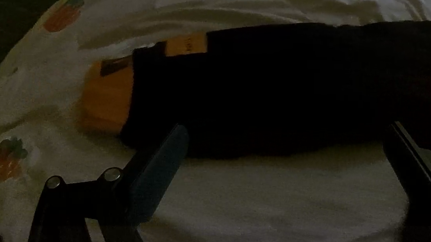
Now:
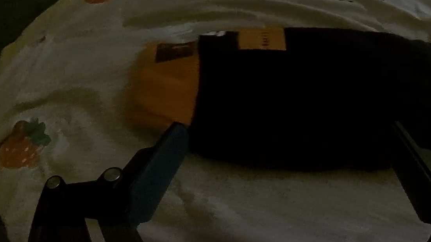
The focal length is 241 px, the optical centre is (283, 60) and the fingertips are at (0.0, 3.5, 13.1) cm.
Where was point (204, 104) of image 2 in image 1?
[137, 107]
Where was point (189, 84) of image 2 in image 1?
[126, 92]
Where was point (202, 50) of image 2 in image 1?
[136, 61]
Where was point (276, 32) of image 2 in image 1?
[198, 37]
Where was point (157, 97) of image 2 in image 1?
[101, 105]
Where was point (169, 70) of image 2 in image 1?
[111, 82]
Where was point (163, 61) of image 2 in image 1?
[106, 75]
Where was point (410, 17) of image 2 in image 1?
[338, 4]
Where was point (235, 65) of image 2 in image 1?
[165, 71]
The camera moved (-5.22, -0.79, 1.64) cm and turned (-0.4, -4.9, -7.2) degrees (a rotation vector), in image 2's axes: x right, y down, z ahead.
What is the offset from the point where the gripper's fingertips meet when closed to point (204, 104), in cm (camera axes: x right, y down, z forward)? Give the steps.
Same point in image 1: (137, 107)
Lens distortion: too large to triangulate
Depth ≈ 15.6 cm
Right of the camera ≈ -5.4 cm
Down from the camera ≈ 3.0 cm
From the fingertips = (right, down, depth) - fingertips = (-5.4, 3.0, 15.6) - (0.0, 3.5, 13.1) = (-5.4, -0.5, 2.5) cm
Between the fingers? no
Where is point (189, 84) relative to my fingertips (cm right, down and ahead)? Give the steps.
Same point in image 1: (126, 92)
Lens distortion: too large to triangulate
Depth ≈ 16.3 cm
Right of the camera ≈ -6.7 cm
Down from the camera ≈ 1.7 cm
From the fingertips = (right, down, depth) - fingertips = (-6.7, 1.7, 16.3) - (0.0, 3.5, 13.1) = (-6.7, -1.8, 3.2) cm
Between the fingers? no
